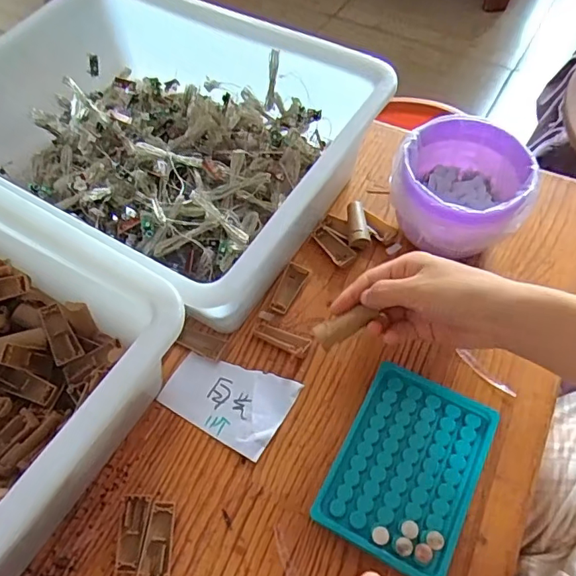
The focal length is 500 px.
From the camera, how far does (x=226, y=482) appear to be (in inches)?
14.93

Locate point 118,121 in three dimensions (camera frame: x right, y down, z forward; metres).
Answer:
(-0.158, -0.155, 0.469)

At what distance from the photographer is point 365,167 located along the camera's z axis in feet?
1.76

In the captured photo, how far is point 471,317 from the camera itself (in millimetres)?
333

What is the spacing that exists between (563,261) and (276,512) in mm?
337

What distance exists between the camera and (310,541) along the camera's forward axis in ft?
1.18

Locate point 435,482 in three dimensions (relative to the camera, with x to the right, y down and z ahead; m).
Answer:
(0.106, 0.140, 0.360)

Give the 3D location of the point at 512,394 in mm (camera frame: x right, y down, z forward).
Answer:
(180, 85, 404)

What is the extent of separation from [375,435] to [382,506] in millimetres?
50

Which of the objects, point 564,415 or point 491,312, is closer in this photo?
point 491,312

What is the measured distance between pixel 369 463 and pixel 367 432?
0.02 meters

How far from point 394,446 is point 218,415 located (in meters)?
0.14

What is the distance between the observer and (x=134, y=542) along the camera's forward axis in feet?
1.16

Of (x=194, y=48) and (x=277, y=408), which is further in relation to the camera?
(x=194, y=48)

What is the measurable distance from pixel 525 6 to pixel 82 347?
1736 millimetres

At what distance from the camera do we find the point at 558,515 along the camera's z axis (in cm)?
38.5

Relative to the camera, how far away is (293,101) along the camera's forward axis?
19.99 inches

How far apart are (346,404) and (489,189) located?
0.23 metres

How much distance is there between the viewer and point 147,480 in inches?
14.95

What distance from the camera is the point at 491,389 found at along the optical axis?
408mm

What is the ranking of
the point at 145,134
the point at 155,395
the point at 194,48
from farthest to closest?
the point at 194,48 > the point at 145,134 > the point at 155,395

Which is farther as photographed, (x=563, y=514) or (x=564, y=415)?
(x=564, y=415)

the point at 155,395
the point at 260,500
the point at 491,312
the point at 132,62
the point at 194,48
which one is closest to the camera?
the point at 491,312
